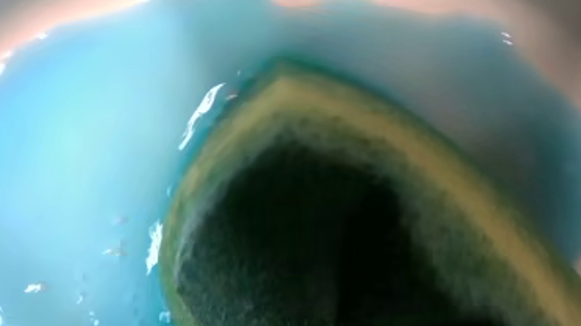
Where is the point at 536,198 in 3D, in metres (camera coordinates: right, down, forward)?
(0.051, 0.008, 0.105)

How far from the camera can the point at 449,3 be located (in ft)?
0.300

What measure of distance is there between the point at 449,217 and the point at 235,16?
5.2 cm

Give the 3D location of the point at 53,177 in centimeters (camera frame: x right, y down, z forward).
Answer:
(-4.0, 0.2, 8.4)

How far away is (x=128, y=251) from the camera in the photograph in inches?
3.51

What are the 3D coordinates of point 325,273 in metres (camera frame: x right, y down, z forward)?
(0.006, 0.019, 0.087)

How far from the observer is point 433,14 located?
9.1 cm

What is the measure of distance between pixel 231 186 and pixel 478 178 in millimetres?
50

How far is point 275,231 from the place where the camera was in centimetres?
8.7

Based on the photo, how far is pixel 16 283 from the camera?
8.6 centimetres

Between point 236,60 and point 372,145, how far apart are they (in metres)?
0.028

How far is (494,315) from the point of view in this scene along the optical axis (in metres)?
0.093

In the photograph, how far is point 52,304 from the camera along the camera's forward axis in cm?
8.8

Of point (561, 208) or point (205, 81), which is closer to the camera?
point (205, 81)

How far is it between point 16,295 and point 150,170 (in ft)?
0.105

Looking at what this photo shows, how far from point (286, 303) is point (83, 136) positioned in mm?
44

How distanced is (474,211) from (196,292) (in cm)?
5.4

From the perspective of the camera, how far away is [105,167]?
0.282 ft

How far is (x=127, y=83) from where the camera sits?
83mm
